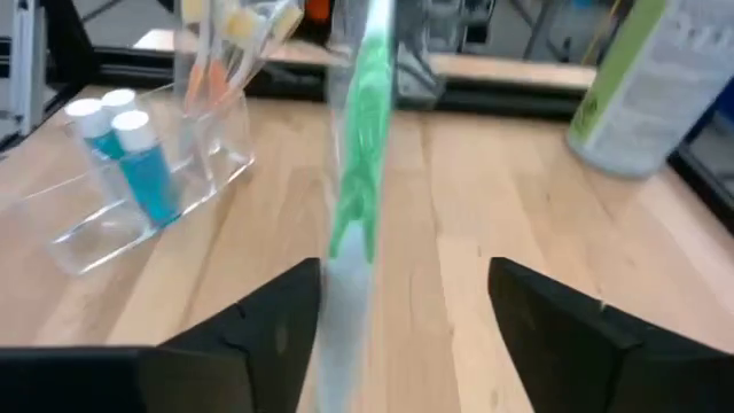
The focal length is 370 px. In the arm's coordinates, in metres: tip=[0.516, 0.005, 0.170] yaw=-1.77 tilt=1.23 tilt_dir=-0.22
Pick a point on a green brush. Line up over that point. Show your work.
Green brush: pixel (361, 149)
Spot straight below the gripper: below the image
Gap right in the image ≈ -0.014 m
Gap up in the image ≈ 0.010 m
Image right, in the arm's axes = (cos(yaw), sin(yaw)) = (cos(-1.77), sin(-1.77)) = (-0.198, -0.980)
Image up, in the arm's axes = (-sin(yaw), cos(yaw)) = (0.980, -0.198)
Move = gap right × image right + gap up × image up = -0.014 × (-0.198, -0.980) + 0.010 × (0.980, -0.198) = (0.013, 0.012) m
Goal = tip + move = (0.516, 0.005) + (0.013, 0.012) = (0.529, 0.017) m
Distance to move = √(0.013² + 0.012²) = 0.018 m
Lined up before the move (within 0.02 m)? 0.018 < 0.02, so yes
